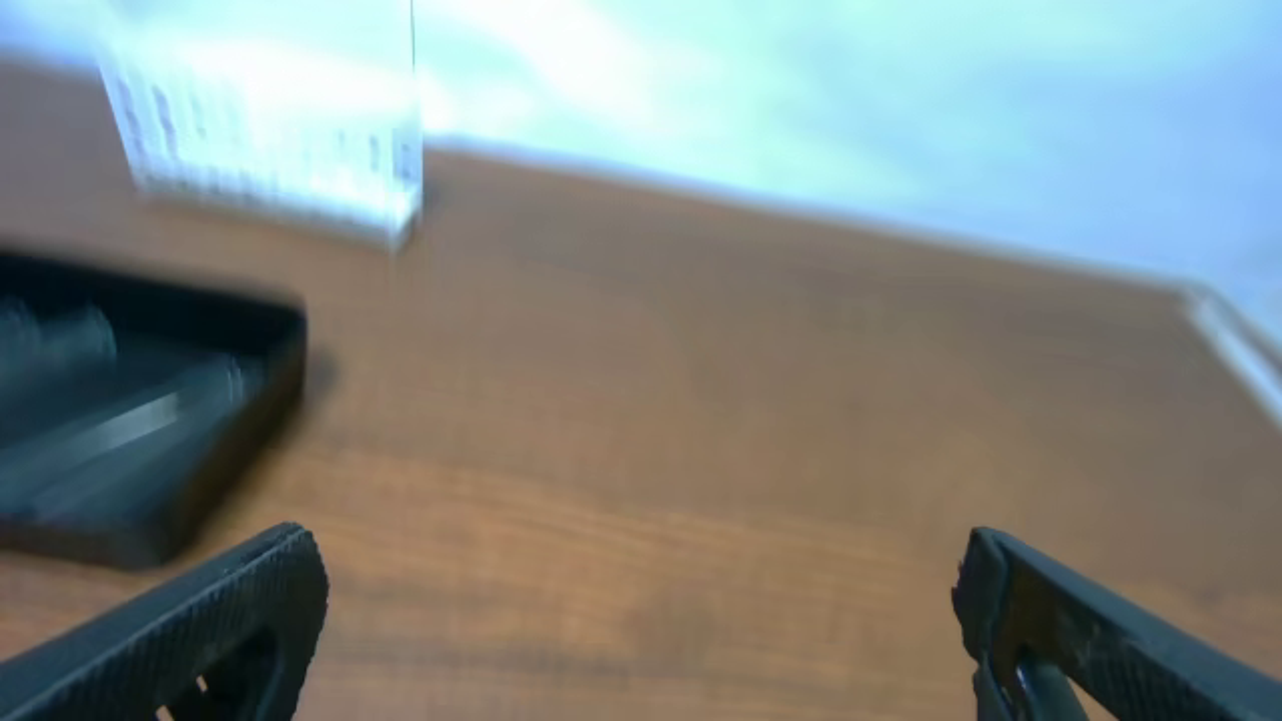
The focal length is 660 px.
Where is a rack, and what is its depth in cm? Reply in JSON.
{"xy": [265, 125], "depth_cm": 40.2}
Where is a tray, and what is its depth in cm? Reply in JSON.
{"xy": [125, 445], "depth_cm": 27.7}
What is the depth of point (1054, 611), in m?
0.076
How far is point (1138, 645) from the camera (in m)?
0.065
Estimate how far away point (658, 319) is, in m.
0.425
